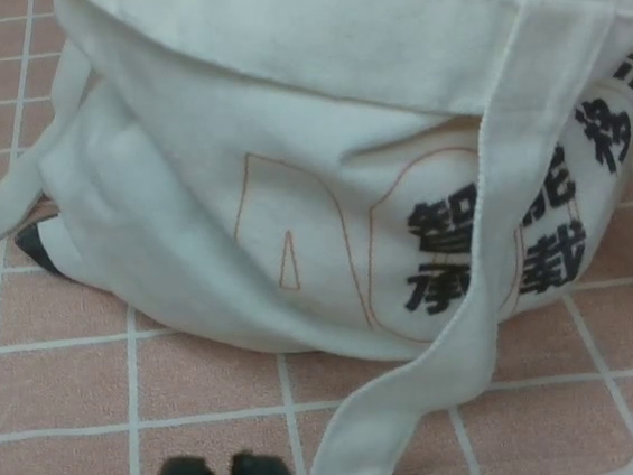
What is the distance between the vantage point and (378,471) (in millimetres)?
267

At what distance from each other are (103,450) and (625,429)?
0.492 feet

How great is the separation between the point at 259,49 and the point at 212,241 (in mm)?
67

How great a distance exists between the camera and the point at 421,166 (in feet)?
0.748

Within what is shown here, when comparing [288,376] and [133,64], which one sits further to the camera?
[288,376]

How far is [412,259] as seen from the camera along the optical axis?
0.803ft

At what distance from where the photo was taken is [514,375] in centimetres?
31.4

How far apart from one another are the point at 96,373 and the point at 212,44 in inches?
5.44

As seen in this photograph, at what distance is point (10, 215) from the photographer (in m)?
0.368

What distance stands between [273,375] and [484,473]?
0.071 m

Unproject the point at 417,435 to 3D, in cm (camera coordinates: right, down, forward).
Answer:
(2.9, 5.8, 29.7)

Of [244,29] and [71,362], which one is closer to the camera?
[244,29]

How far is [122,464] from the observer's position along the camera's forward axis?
29.0 centimetres

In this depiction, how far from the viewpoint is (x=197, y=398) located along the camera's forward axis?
31.1cm

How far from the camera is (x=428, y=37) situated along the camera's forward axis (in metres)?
0.215

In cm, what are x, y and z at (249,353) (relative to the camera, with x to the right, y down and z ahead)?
(-2.1, 3.7, 32.3)

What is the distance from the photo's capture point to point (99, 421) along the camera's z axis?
30.3 cm

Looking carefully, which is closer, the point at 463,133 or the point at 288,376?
the point at 463,133

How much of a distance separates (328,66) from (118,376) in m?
0.143

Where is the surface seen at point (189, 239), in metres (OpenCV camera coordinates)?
(-0.034, 0.000, 0.271)

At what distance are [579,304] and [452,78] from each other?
0.468ft
